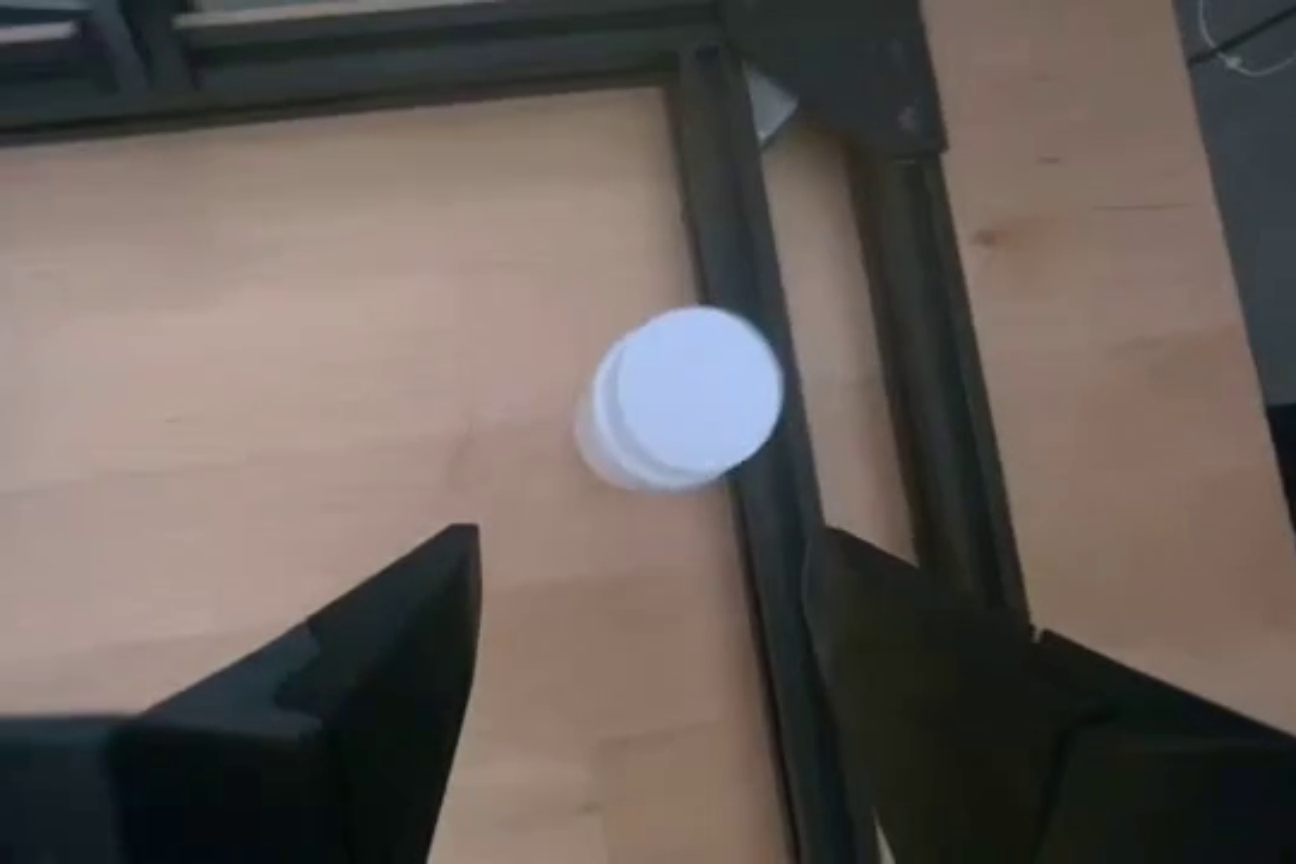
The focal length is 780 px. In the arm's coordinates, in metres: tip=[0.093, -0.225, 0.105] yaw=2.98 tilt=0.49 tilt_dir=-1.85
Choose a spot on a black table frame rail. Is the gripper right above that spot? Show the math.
Black table frame rail: at (154, 63)
Going straight down, the gripper lands at: (578, 547)
Gap right in the image ≈ -0.120 m
Gap up in the image ≈ 0.130 m
Image right, in the arm's axes = (cos(yaw), sin(yaw)) = (cos(2.98), sin(2.98)) = (-0.987, 0.161)
Image up, in the arm's axes = (-sin(yaw), cos(yaw)) = (-0.161, -0.987)
Move = gap right × image right + gap up × image up = -0.120 × (-0.987, 0.161) + 0.130 × (-0.161, -0.987) = (0.098, -0.148) m
New position = tip + move = (0.093, -0.225) + (0.098, -0.148) = (0.191, -0.373) m
Length of the move = √(0.098² + (-0.148)²) = 0.178 m
Lined up (within 0.02 m)? 0.178 ≥ 0.02, so no
